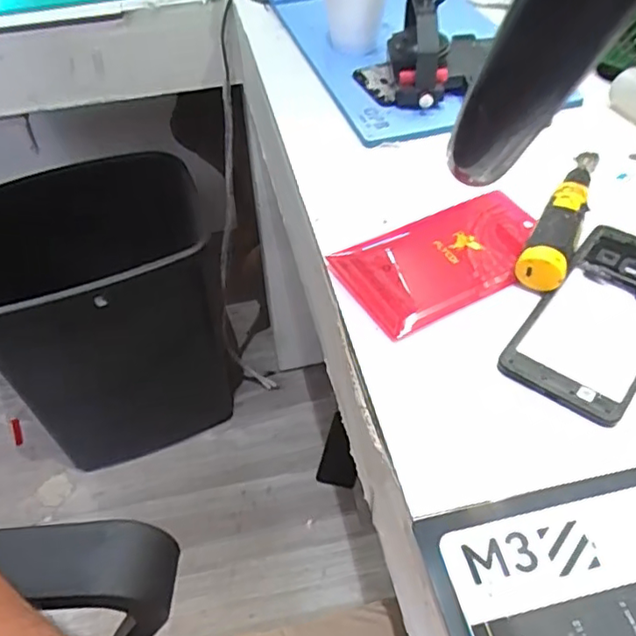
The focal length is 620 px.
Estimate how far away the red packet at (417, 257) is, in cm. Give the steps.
Opposite edges: (350, 295), (535, 220)
True size across the view ~ 14.4 cm
Size in pixels = sqrt((535 - 350)**2 + (295 - 220)**2) = 200 px
Distance from the camera = focal length * true size / size in pixels = 620 * 14.4 / 200 = 44.6 cm
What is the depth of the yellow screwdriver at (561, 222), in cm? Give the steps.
Opposite edges: (591, 151), (531, 291)
True size across the view ~ 11.3 cm
Size in pixels = sqrt((591 - 531)**2 + (291 - 151)**2) = 152 px
Distance from the camera = focal length * true size / size in pixels = 620 * 11.3 / 152 = 46.1 cm
